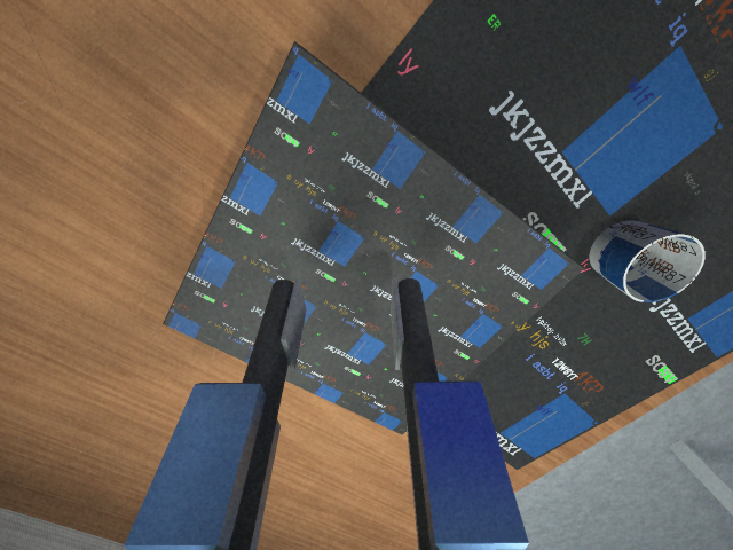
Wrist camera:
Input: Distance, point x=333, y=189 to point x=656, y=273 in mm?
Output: 227
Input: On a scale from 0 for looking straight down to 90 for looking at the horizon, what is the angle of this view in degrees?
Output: 26
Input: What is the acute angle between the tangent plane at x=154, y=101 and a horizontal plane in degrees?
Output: 0
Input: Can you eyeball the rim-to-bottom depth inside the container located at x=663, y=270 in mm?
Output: 33
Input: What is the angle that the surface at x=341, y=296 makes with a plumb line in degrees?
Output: 90
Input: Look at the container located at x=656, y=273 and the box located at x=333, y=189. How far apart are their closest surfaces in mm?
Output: 29
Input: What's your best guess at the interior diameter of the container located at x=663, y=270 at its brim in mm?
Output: 44
